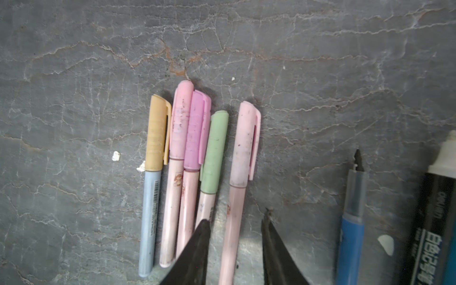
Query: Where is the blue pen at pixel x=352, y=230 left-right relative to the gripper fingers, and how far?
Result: right by 7.5 centimetres
